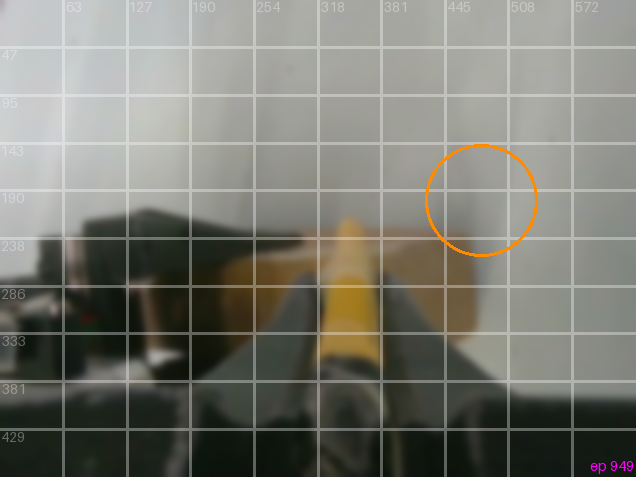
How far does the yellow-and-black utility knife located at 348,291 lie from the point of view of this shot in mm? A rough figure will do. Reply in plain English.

The yellow-and-black utility knife located at 348,291 appears at a camera distance of 118 mm.

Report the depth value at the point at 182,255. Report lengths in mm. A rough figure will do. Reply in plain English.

Measured from the camera, the point at 182,255 is 222 mm away.

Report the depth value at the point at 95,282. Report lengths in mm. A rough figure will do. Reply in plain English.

The camera sees the point at 95,282 at a depth of 199 mm.

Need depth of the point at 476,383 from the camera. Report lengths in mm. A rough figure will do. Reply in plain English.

The estimated depth of the point at 476,383 from the camera is 81 mm.

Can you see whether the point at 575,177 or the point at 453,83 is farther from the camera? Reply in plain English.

Ranking the point at 575,177 and the point at 453,83 by depth, the farther comes out as the point at 453,83.

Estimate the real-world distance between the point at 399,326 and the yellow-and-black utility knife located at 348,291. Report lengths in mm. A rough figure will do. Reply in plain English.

The segment joining the point at 399,326 and the yellow-and-black utility knife located at 348,291 has a length of 16 mm.

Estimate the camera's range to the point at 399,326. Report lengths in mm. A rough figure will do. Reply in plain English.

The point at 399,326 sits 106 mm from the camera.

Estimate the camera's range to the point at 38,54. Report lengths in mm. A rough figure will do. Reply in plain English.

Measured from the camera, the point at 38,54 is 667 mm away.

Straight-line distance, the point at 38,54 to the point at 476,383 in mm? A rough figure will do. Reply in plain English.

The real-world distance between the point at 38,54 and the point at 476,383 is approximately 711 mm.

